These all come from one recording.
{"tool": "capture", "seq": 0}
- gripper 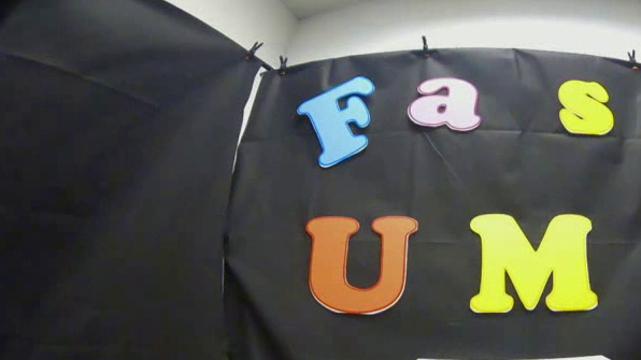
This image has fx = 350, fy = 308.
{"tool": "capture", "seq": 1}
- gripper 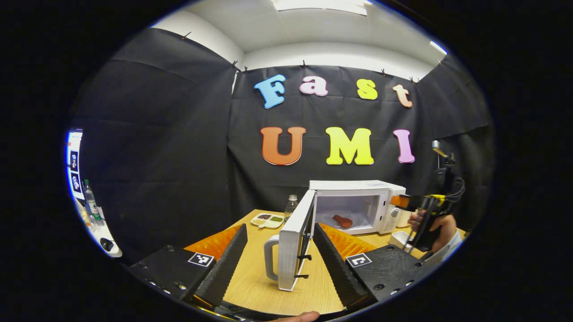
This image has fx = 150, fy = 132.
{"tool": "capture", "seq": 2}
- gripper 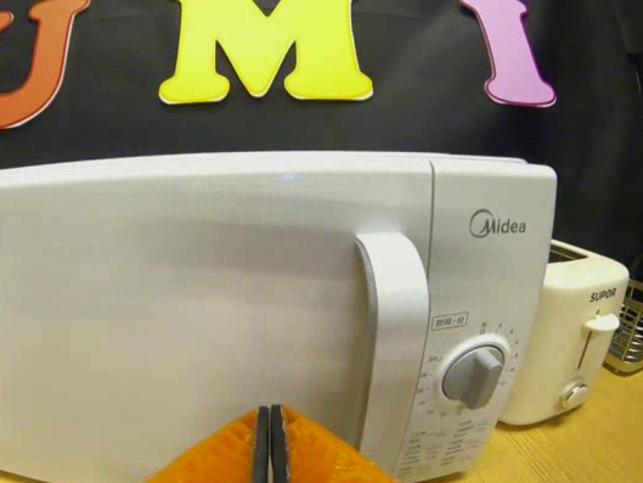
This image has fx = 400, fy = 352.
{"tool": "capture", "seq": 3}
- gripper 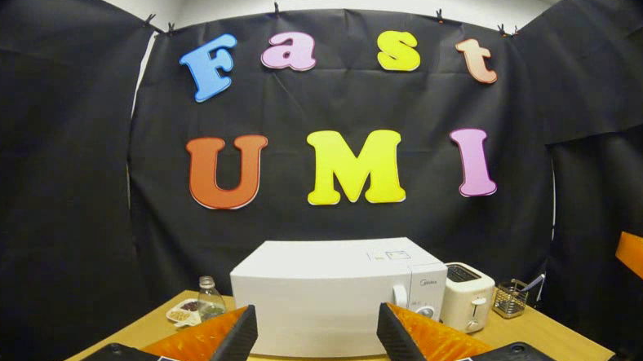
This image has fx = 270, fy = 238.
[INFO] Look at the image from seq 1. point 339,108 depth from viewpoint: 946 mm.
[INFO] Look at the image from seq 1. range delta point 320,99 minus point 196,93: 281 mm.
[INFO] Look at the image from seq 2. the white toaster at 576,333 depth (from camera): 238 mm.
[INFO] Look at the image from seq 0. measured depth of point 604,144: 771 mm.
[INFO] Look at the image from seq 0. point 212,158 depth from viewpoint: 1023 mm.
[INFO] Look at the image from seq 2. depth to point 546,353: 245 mm.
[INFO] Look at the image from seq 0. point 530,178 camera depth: 820 mm.
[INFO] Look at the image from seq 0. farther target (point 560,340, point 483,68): Point 483,68.
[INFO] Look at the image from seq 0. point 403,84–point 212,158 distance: 663 mm.
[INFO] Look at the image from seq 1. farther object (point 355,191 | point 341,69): Point 341,69.
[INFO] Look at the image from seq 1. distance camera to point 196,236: 640 mm.
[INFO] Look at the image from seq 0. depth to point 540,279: 697 mm.
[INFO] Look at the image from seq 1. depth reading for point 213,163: 829 mm.
